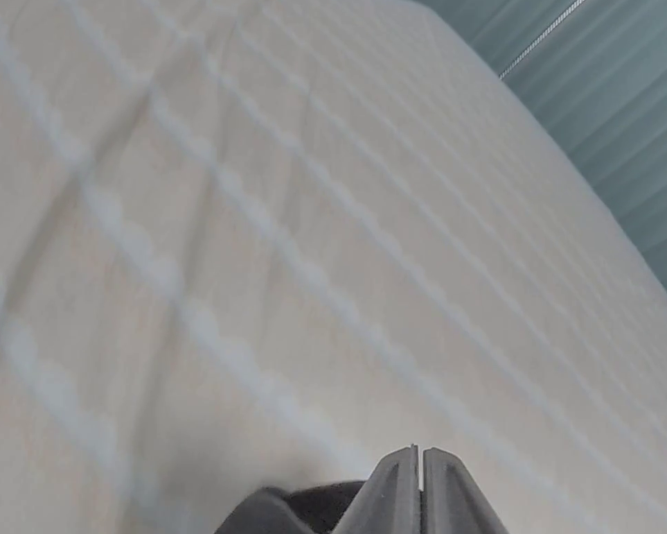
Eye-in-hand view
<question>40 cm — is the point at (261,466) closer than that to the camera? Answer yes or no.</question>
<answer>yes</answer>
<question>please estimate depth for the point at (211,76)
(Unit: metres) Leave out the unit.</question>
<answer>0.295</answer>
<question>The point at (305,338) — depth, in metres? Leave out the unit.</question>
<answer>0.220</answer>
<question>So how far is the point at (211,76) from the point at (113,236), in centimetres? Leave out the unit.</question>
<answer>18.0</answer>
